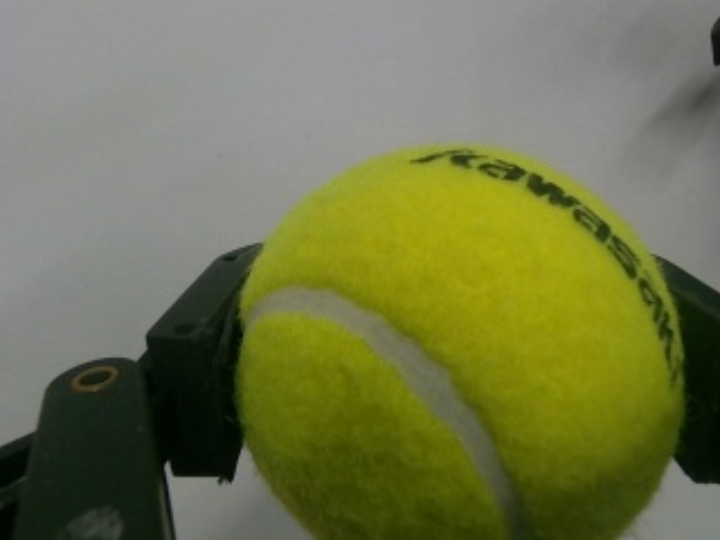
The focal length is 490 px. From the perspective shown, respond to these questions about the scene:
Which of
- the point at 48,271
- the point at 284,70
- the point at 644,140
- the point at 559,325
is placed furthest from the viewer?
the point at 644,140

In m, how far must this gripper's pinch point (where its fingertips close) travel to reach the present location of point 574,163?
0.17

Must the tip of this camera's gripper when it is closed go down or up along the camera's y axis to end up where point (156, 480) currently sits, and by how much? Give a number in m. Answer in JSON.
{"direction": "down", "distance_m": 0.021}

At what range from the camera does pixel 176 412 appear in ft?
0.24

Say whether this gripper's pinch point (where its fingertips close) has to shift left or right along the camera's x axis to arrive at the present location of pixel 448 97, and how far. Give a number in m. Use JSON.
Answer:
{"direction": "right", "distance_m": 0.028}

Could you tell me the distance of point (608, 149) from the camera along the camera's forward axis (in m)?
0.25

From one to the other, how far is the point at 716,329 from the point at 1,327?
200 millimetres

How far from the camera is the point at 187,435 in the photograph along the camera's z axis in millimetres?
75

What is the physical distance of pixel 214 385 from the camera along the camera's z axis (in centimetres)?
7.3

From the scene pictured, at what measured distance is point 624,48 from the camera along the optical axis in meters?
0.28

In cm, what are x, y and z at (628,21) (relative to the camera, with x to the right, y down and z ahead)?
(16.2, -15.0, 28.5)

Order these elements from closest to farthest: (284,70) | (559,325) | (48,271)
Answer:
(559,325) → (48,271) → (284,70)

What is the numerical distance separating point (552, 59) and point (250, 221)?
0.619 ft

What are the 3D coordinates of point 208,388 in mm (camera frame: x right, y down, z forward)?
(-22, 17, 73)

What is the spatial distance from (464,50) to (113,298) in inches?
7.96

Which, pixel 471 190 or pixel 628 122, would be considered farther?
pixel 628 122

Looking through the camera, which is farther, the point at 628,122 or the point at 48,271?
the point at 628,122

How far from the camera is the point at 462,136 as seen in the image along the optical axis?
0.23 metres

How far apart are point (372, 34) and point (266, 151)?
8.8 cm

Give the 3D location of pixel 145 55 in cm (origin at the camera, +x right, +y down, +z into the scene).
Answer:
(-9.2, -9.3, 21.5)

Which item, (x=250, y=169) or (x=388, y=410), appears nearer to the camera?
(x=388, y=410)

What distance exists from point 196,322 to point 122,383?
13 mm

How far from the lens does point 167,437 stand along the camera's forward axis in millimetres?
74

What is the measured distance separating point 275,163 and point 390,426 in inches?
7.00

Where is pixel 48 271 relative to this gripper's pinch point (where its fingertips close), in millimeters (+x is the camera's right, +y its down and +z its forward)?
(-126, -2, 67)

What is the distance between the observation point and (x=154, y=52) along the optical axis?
21.6cm

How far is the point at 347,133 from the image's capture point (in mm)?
220
